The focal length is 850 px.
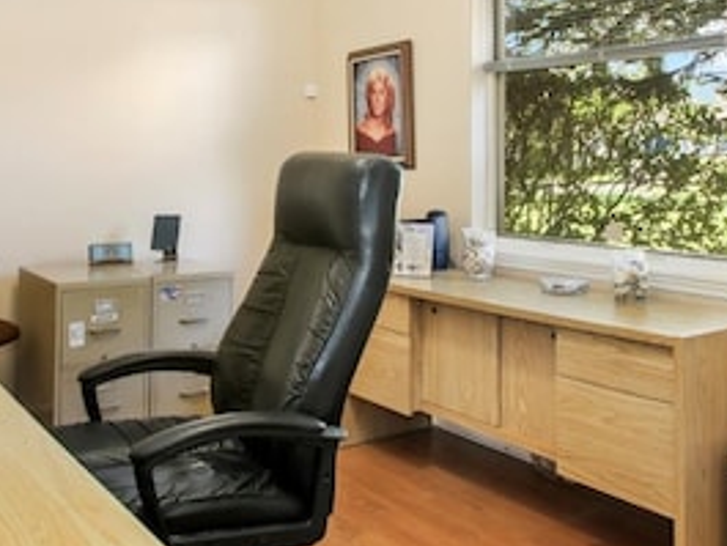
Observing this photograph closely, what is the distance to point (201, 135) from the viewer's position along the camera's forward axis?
425 centimetres

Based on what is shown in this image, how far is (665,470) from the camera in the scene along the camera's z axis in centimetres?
241

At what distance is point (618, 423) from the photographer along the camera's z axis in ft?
8.31

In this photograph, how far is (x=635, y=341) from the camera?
96.5 inches

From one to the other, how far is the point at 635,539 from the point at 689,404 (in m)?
0.74

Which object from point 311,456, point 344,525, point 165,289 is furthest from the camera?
point 165,289

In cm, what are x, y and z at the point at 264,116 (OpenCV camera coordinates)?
(-52, -83, 443)

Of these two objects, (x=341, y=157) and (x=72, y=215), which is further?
(x=72, y=215)

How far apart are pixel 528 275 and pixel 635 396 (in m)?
1.09

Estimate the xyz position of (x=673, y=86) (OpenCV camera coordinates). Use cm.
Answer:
(111, -68, 300)

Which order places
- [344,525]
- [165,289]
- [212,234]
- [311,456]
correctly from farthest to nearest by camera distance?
1. [212,234]
2. [165,289]
3. [344,525]
4. [311,456]

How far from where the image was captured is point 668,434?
7.85 feet

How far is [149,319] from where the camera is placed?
11.8 ft

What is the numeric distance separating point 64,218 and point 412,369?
1.76 m

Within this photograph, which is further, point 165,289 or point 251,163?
point 251,163

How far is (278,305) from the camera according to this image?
2131 millimetres

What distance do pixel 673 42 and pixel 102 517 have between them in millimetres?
2574

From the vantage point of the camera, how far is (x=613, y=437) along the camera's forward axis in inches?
101

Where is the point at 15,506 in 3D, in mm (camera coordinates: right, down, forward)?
(-452, 296, 1154)

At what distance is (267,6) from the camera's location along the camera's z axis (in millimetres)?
4360

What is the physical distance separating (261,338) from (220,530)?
1.58 feet

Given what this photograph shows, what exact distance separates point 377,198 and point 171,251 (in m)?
2.25

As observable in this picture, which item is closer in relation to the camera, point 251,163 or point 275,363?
point 275,363
